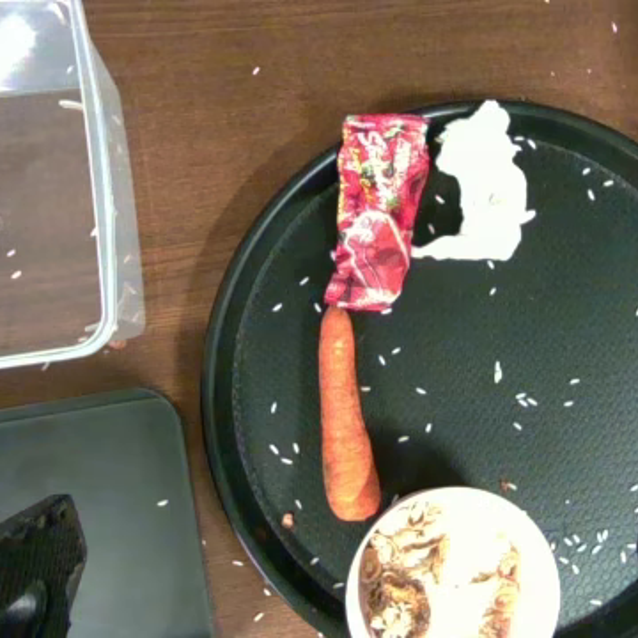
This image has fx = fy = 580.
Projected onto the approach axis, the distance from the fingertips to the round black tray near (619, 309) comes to 10.9 inches.
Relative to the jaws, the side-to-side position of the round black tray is 6.7 inches right.
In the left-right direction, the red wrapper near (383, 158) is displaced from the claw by 0.4 inches right.
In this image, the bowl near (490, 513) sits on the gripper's right.
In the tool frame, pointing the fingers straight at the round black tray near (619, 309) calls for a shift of 6.7 inches right and 3.6 inches down.
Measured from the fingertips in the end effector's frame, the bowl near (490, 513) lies 2.9 inches right, 7.3 inches down and 7.5 inches forward.
